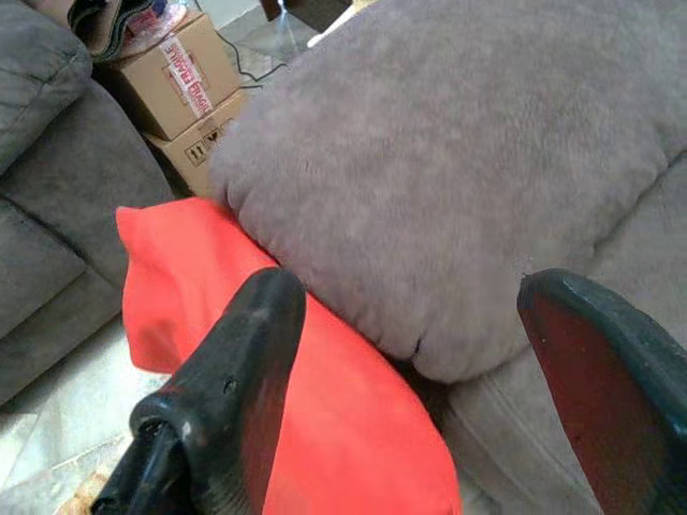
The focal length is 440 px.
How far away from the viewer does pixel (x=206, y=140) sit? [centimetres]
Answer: 102.6
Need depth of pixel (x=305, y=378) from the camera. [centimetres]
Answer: 23.5
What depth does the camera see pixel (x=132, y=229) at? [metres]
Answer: 0.372
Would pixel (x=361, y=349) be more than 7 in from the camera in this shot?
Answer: yes
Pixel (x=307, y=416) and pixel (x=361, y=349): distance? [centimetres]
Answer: 5.1
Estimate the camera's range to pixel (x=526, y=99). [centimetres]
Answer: 27.5
